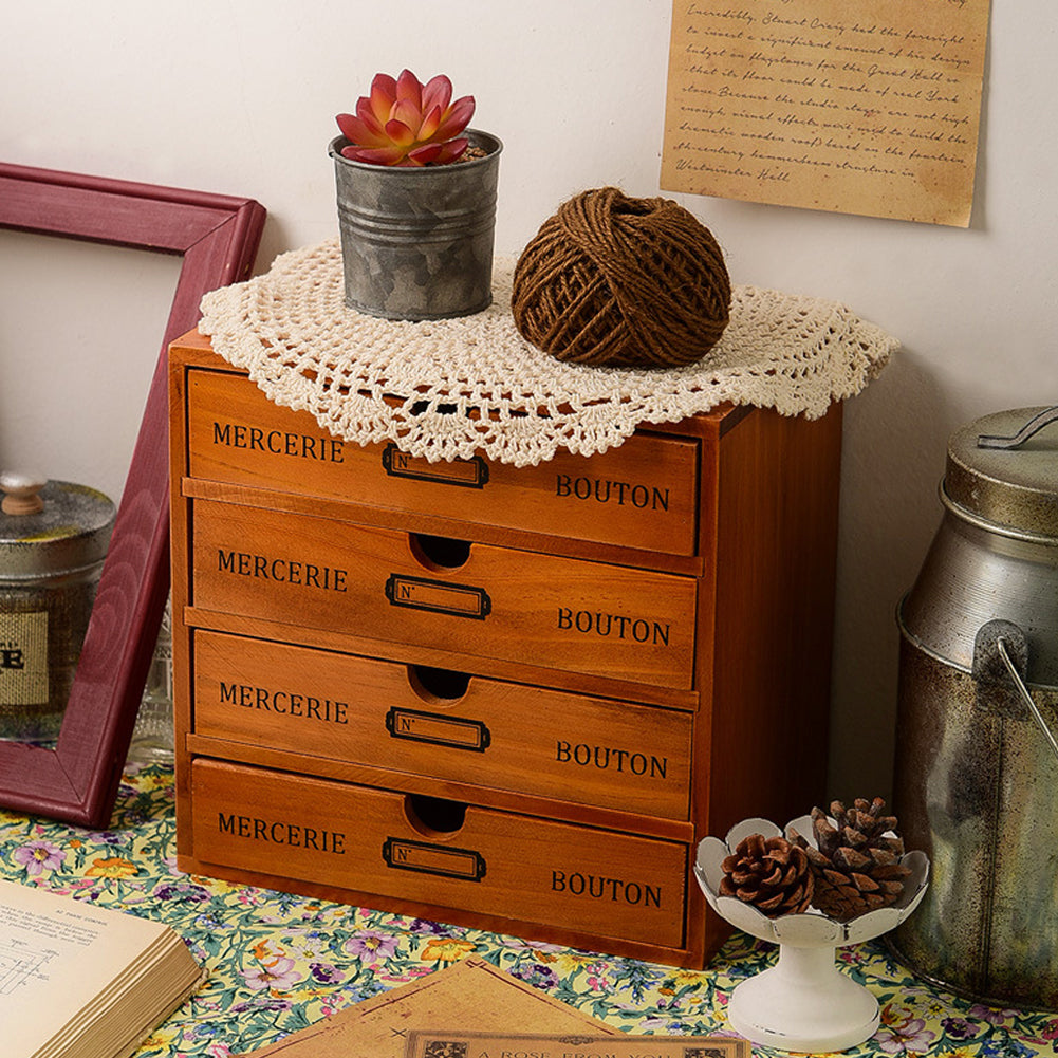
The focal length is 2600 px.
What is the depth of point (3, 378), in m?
1.364
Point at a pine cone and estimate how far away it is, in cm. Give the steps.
Position in the image: (854, 859)
Opposite edges: (854, 917), (855, 800)
Size in the image = √((855 - 854)² + (917 - 800)²) = 117 px
Physical size ≈ 4.7 cm
Depth = focal length · physical size / size in the image = 2600 · 4.7 / 117 = 104.4 cm
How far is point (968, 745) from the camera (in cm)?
106.5
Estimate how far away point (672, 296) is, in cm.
105.1
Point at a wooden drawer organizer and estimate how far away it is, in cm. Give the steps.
Position in the image: (493, 665)
Opposite edges: (175, 644), (827, 686)
Size in the image = √((827 - 175)² + (686 - 644)²) = 653 px
Physical size ≈ 28.0 cm
Depth = focal length · physical size / size in the image = 2600 · 28.0 / 653 = 111.5 cm
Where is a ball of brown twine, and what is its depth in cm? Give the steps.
Position in the image: (622, 282)
Opposite edges: (515, 276), (729, 289)
Size in the image = √((729 - 515)² + (289 - 276)²) = 214 px
Physical size ≈ 8.7 cm
Depth = focal length · physical size / size in the image = 2600 · 8.7 / 214 = 105.7 cm
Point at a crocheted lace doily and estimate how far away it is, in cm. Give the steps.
Position in the image: (516, 376)
Opposite edges: (215, 350), (871, 376)
Size in the image = √((871 - 215)² + (376 - 350)²) = 657 px
Physical size ≈ 27.2 cm
Depth = focal length · physical size / size in the image = 2600 · 27.2 / 657 = 107.6 cm
